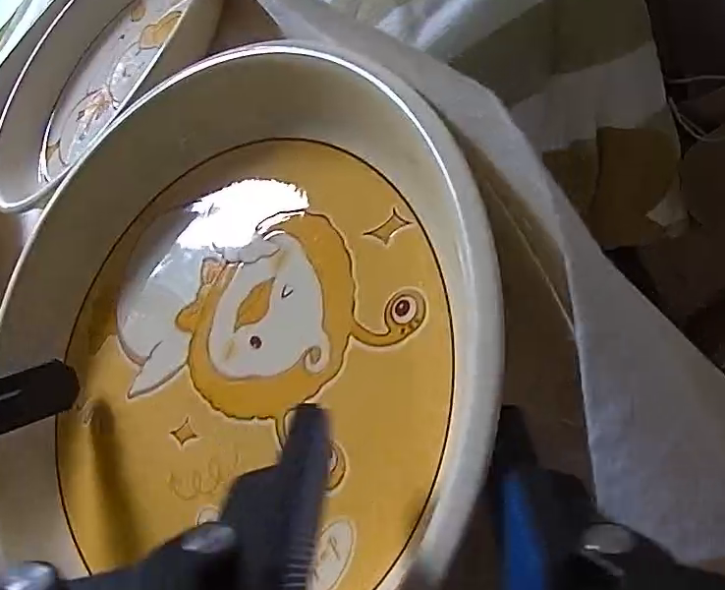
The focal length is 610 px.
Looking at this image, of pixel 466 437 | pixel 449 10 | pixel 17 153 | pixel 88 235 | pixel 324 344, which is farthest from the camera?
pixel 449 10

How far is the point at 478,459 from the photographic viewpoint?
0.097 metres

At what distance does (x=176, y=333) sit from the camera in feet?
0.618

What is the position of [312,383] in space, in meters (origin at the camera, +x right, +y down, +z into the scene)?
(-0.013, 0.023, 0.157)

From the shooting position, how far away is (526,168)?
0.119 meters

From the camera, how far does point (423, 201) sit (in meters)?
0.145

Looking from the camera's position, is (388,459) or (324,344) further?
(324,344)

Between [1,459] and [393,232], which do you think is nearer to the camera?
[393,232]

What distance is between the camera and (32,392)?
0.177 metres

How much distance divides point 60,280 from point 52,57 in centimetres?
20.0

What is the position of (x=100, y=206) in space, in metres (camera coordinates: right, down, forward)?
(-0.099, -0.032, 0.210)

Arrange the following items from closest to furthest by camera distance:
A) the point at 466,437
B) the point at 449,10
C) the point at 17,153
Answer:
the point at 466,437
the point at 17,153
the point at 449,10

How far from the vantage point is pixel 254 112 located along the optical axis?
0.608ft

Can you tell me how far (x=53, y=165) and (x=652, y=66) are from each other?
506mm

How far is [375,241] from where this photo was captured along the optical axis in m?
0.158

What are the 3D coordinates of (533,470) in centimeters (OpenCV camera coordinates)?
(2.8, 2.9, 9.4)

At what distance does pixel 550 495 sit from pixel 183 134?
169 mm

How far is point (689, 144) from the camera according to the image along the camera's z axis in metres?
0.561

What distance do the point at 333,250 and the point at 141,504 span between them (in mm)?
99

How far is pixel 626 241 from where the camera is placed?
638 mm

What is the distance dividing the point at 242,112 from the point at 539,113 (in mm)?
407

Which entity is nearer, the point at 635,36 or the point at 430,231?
the point at 430,231

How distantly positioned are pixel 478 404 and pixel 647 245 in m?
0.644
